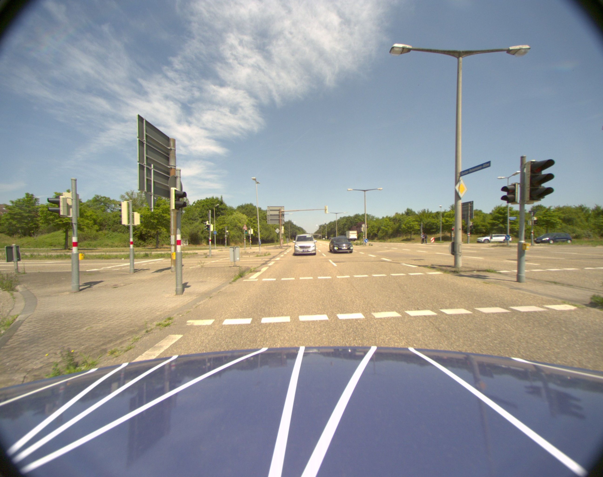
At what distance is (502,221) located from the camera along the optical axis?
153ft

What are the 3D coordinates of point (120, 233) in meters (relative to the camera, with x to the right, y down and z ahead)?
(-34.07, -1.48, 39.59)

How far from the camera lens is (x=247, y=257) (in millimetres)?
18533

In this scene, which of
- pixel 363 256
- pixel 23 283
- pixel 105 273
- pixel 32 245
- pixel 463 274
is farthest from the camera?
pixel 32 245

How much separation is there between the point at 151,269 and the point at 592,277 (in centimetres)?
1976

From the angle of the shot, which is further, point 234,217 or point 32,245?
point 234,217

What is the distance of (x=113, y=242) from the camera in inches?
1428

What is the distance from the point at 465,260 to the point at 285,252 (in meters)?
15.9

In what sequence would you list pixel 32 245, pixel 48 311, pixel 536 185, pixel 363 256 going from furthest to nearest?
pixel 32 245 → pixel 363 256 → pixel 536 185 → pixel 48 311

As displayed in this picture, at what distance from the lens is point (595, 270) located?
339 inches

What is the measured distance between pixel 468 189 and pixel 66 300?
47.5 ft

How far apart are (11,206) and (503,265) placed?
239 feet

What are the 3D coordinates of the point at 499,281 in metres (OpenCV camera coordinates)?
(6.69, 1.39, 7.21)

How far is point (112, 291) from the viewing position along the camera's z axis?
7116 mm

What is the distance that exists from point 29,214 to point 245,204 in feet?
160

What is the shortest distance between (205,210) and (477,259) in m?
50.4

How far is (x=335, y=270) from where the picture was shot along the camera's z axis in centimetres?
1031

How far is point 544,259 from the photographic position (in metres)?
12.1

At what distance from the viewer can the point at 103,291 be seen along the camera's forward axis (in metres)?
7.27

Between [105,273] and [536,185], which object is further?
[105,273]

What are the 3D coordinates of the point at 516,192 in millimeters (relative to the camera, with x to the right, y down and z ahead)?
(6179, -1406, 6126)

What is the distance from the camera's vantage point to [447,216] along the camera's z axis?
4922 centimetres

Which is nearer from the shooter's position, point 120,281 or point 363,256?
point 120,281
